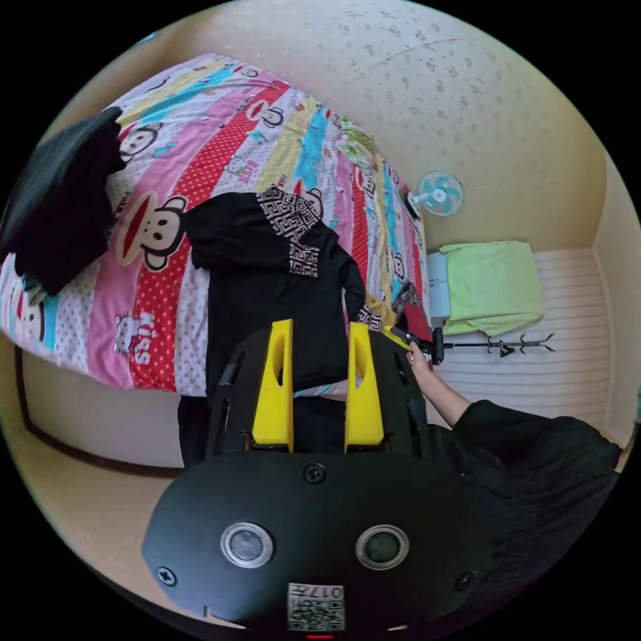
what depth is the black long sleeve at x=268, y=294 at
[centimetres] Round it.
50 cm.
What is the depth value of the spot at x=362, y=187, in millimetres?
856 mm.
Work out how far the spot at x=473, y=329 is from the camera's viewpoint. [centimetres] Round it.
175 cm.
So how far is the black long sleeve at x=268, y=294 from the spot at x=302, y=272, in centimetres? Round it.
13 cm.
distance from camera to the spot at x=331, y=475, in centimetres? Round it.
5 cm.
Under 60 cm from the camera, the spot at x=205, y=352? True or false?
True.
